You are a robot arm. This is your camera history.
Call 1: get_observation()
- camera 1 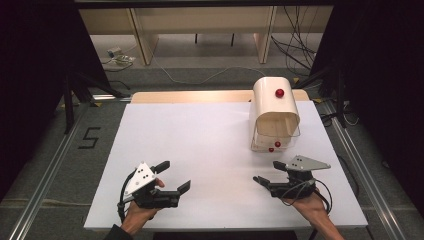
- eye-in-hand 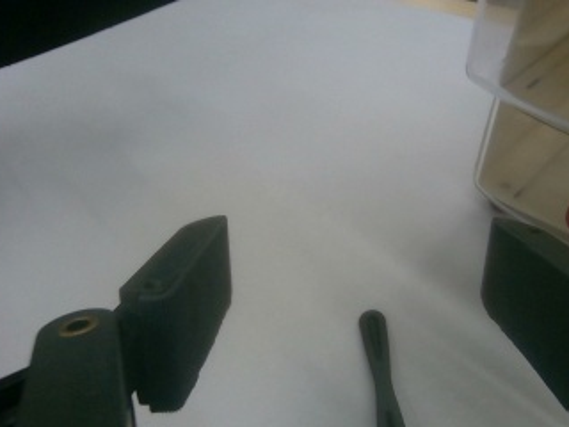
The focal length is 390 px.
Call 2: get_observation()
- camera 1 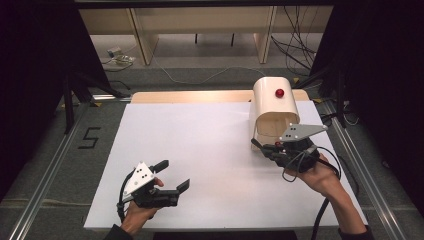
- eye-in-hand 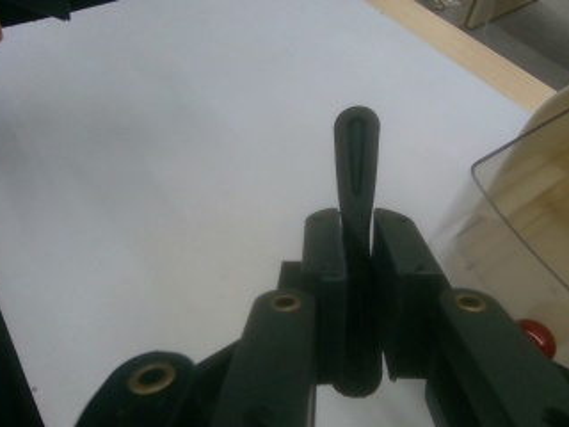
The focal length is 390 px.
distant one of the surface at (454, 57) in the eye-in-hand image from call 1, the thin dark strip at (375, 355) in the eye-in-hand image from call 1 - The surface at (454, 57) in the eye-in-hand image from call 1
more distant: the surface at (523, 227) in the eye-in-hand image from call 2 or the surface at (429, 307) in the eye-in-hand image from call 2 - The surface at (523, 227) in the eye-in-hand image from call 2
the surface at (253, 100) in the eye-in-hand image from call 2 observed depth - 0.41 m
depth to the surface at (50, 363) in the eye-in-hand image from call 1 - 0.06 m
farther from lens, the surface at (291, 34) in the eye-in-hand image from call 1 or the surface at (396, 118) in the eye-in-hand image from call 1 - The surface at (291, 34) in the eye-in-hand image from call 1
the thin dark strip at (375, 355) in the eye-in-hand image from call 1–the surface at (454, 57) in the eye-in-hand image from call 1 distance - 0.30 m
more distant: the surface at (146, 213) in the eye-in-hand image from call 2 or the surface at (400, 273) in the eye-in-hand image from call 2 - The surface at (146, 213) in the eye-in-hand image from call 2
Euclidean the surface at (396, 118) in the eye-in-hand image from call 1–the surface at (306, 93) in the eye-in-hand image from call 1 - 0.09 m
